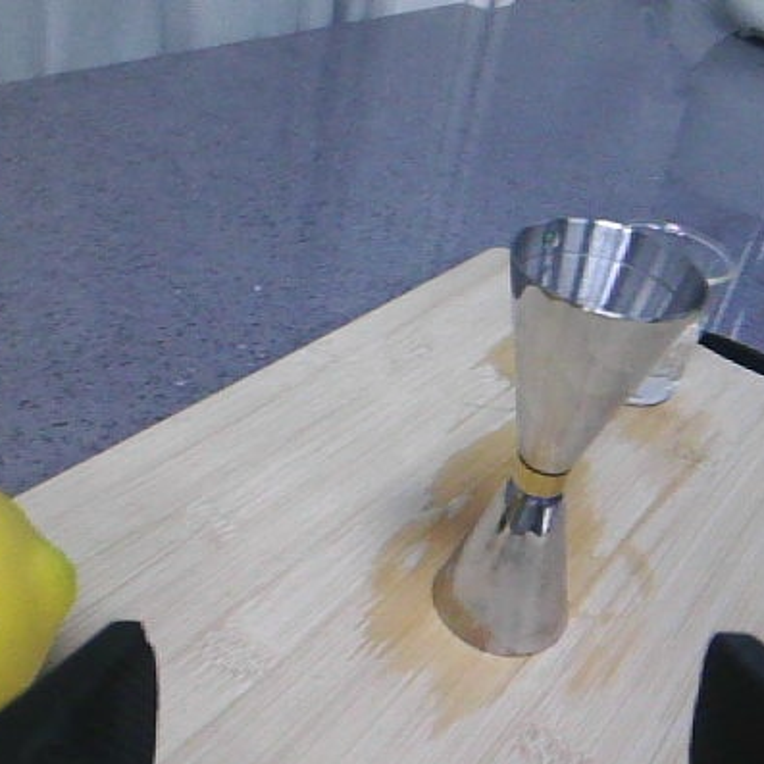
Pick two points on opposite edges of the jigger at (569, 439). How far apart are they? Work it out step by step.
Actual size ≈ 12.2 cm
Edges: (520, 656), (619, 224)
Size in the image = √((619 − 520)² + (656 − 224)²) = 443 px
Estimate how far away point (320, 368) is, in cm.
36.2
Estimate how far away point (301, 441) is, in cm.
32.5
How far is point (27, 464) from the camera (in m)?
0.318
